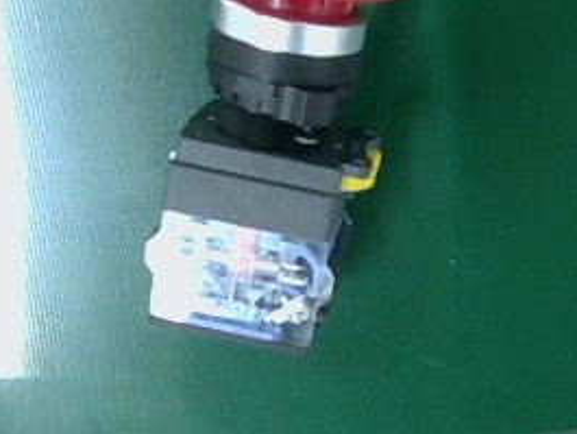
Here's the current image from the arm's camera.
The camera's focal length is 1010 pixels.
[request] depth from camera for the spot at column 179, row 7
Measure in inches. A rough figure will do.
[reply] 8
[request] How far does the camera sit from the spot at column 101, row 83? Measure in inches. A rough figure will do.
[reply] 9
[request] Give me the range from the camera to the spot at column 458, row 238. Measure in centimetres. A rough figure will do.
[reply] 21
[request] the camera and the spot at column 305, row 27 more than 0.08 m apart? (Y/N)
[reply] Y.
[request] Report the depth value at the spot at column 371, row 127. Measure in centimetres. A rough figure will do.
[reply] 21
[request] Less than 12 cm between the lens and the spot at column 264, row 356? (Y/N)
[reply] N.
